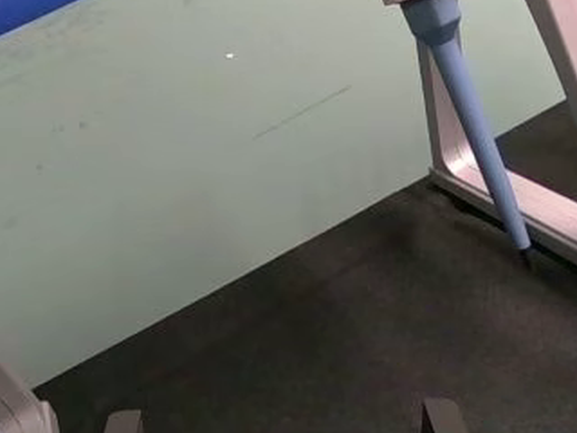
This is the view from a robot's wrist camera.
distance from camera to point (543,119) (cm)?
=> 44.8
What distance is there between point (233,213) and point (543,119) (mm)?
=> 378
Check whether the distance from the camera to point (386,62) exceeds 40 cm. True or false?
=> True
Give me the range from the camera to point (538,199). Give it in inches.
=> 14.4
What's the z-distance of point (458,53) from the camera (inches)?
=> 9.9
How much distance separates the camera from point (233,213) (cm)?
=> 75.1
